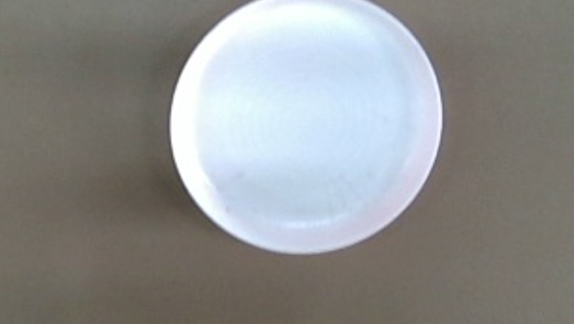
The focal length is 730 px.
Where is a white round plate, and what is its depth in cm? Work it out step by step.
Pixel: (307, 108)
Edges: (211, 216), (401, 26)
Apparent span = sqrt((401 - 211)**2 + (216 - 26)**2) = 269 px
True span ~ 18.5 cm
Depth = focal length * true span / apparent span = 730 * 18.5 / 269 = 50.2 cm
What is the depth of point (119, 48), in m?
0.505
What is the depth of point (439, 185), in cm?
52.7
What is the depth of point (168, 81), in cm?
51.1
